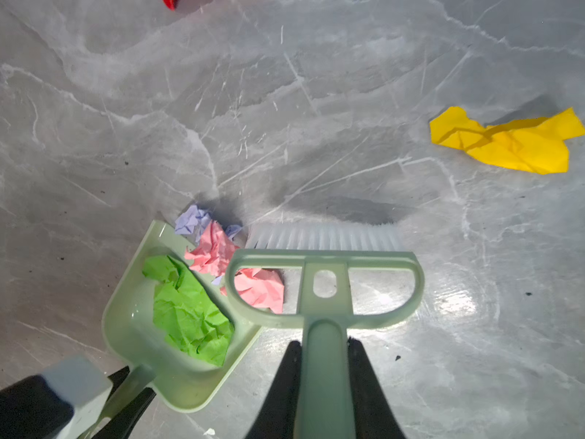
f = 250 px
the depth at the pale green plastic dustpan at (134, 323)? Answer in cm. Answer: Roughly 24.1 cm.
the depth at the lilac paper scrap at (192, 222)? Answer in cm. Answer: Roughly 21.7 cm.
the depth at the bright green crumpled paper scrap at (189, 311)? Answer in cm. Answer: Roughly 21.4 cm.
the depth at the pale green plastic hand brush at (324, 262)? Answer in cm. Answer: Roughly 11.8 cm.
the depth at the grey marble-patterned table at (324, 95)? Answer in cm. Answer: Roughly 18.4 cm.
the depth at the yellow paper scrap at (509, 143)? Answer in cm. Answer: Roughly 15.4 cm.
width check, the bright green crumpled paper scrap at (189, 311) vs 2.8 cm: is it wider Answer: Yes.
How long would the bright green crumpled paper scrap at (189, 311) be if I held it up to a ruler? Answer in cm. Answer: Roughly 10.8 cm.
